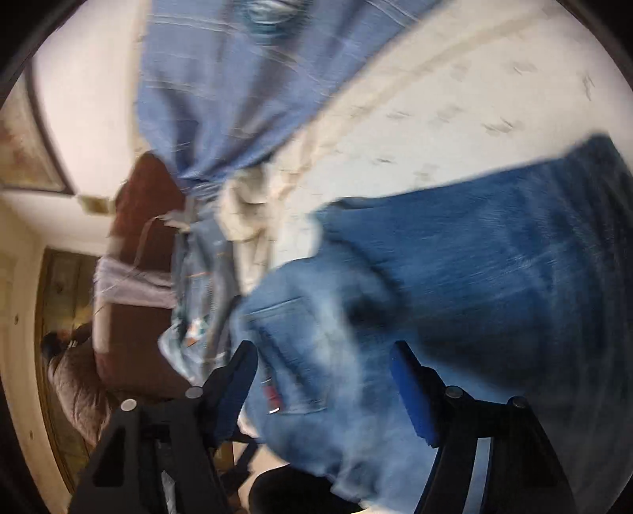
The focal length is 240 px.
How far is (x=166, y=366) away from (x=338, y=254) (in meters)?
0.88

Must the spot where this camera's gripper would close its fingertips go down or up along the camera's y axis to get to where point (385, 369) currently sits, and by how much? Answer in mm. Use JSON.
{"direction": "down", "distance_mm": 26}

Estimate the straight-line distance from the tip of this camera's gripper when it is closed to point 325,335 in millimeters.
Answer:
75

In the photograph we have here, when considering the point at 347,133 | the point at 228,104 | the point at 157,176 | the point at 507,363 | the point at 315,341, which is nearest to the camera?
the point at 507,363

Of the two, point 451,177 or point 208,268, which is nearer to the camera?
point 451,177

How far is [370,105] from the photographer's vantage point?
21.0cm

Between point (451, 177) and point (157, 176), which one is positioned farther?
point (157, 176)

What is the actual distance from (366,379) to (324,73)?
0.37 metres

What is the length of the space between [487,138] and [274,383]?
0.910 ft

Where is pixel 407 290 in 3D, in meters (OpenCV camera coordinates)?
(0.054, 0.009, 0.142)

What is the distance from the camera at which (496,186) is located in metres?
0.09

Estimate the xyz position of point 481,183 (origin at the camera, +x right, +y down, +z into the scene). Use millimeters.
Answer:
(85, -49, 100)

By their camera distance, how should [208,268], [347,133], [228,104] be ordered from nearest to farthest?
[347,133] → [228,104] → [208,268]

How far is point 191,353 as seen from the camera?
1.435 feet

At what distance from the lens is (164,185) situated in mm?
790

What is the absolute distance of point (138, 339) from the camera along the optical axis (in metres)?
0.69

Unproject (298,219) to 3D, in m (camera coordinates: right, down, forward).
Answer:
(-0.029, -0.079, 0.333)

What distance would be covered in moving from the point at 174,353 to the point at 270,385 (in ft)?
1.28

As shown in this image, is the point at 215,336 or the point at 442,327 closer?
the point at 442,327

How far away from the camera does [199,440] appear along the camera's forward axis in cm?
5.1

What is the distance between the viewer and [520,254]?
0.275 feet

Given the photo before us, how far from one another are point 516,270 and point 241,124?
436 millimetres

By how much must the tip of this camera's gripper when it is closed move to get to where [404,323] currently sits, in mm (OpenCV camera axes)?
(51, -7, 13)

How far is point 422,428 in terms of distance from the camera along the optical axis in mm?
68

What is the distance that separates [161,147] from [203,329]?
0.45 meters

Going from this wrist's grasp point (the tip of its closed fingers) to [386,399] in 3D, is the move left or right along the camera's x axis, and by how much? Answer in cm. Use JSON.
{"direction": "right", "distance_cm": 4.4}

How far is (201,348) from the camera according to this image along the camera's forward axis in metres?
0.42
